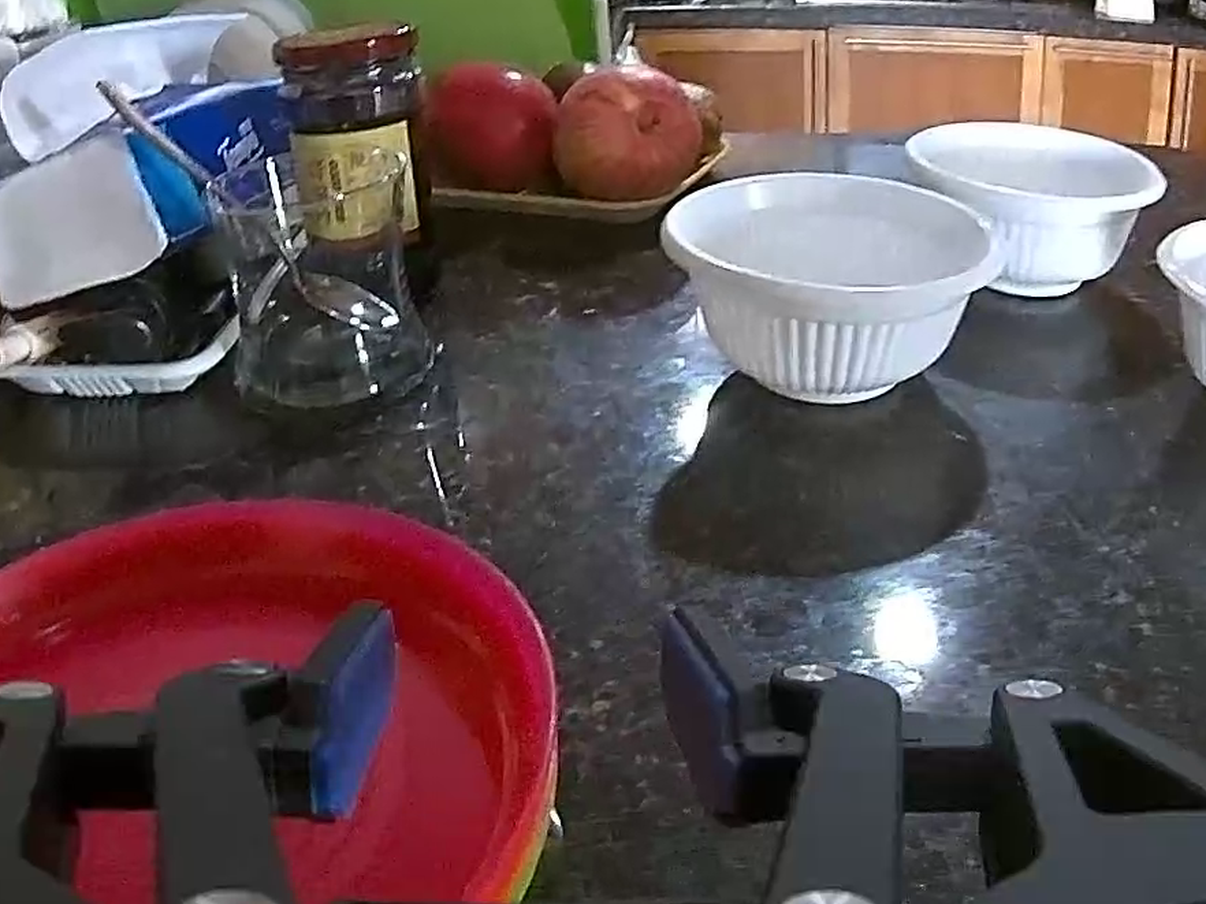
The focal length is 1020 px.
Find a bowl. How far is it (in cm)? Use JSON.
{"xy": [834, 290], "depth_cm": 31.4}
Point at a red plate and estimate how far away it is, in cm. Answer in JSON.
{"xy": [112, 612], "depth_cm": 27.1}
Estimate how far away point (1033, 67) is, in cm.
239.4
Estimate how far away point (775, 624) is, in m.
0.27
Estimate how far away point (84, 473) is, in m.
0.36
